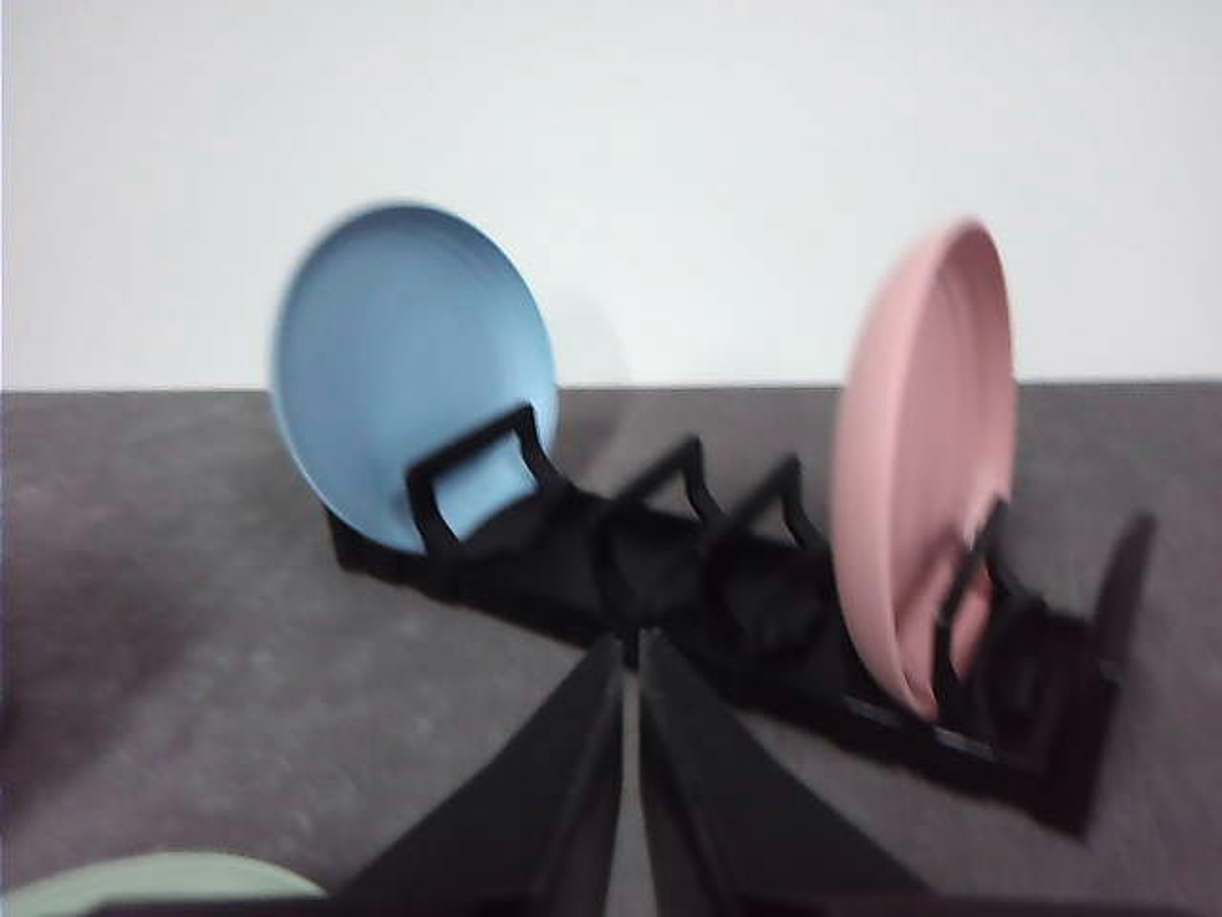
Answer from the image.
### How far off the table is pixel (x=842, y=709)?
0.020m

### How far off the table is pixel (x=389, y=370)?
0.109m

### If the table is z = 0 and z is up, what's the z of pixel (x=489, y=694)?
0.000m

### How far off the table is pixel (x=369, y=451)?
0.075m

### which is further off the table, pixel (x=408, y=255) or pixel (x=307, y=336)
Pixel (x=408, y=255)

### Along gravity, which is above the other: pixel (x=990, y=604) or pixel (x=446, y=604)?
Pixel (x=990, y=604)

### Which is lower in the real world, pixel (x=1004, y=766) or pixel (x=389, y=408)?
Pixel (x=1004, y=766)

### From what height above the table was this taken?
0.275m

